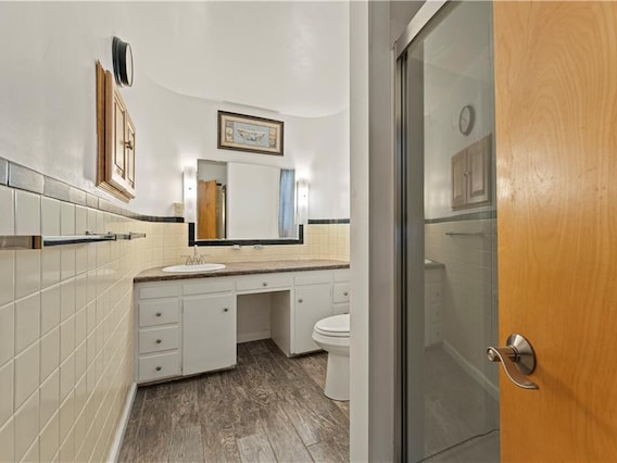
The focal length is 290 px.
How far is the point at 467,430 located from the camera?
90cm

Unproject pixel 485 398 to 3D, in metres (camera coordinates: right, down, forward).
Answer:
(0.50, 0.48, 0.82)

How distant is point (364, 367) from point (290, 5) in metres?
1.80

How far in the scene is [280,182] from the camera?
121 inches

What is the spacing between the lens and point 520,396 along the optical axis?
592 mm

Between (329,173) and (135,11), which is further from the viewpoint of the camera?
(329,173)

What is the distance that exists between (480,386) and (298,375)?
1681 mm

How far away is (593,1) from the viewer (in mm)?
450

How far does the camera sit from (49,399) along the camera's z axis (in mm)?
797

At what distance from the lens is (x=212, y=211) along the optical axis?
9.23 feet

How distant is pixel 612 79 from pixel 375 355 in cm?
101

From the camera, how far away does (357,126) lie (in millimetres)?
1164

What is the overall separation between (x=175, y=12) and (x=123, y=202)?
3.54 ft

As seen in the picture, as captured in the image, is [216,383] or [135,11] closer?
[135,11]

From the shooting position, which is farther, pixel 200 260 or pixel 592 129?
pixel 200 260

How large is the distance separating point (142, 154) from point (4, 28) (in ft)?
5.76

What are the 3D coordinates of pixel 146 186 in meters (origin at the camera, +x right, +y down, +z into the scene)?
(-1.25, -0.35, 2.33)

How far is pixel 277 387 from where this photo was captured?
2105 millimetres

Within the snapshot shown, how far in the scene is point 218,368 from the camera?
2295 mm

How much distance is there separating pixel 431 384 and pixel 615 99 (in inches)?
37.4

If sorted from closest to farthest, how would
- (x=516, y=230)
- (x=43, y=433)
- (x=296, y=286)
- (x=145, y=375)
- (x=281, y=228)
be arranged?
(x=516, y=230)
(x=43, y=433)
(x=145, y=375)
(x=296, y=286)
(x=281, y=228)

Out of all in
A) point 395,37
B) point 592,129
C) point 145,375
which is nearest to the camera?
point 592,129

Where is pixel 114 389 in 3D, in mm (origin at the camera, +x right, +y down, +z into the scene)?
(-950, 777, 1491)
